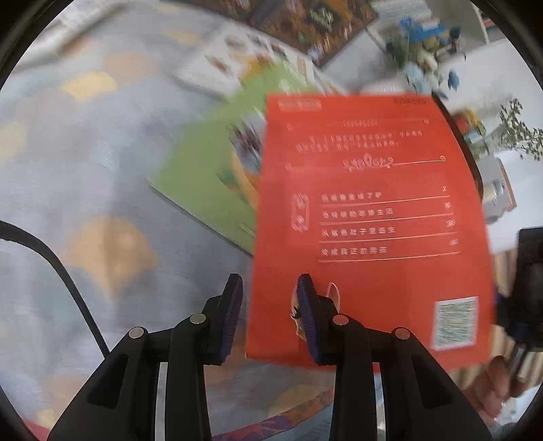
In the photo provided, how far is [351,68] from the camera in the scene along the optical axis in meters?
0.428

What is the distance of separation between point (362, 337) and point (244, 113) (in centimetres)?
17.7

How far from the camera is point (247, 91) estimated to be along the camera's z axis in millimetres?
167

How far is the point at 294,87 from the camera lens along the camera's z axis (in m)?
0.203

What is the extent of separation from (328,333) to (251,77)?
24.0 centimetres

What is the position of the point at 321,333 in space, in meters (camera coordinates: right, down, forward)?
(0.020, 0.041, 0.070)

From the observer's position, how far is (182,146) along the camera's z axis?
13.7 centimetres

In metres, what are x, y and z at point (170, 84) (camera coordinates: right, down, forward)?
(-0.088, -0.127, 0.141)

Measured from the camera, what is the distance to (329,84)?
330 millimetres

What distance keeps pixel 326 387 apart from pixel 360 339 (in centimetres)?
16.3

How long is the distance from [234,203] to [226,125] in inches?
2.56

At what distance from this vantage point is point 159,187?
12.1 centimetres

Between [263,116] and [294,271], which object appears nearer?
[294,271]

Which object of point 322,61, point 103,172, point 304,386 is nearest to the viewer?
point 103,172

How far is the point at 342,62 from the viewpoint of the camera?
0.414 m

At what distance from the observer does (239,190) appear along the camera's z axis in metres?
0.148

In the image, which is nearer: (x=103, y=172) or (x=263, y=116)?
(x=103, y=172)
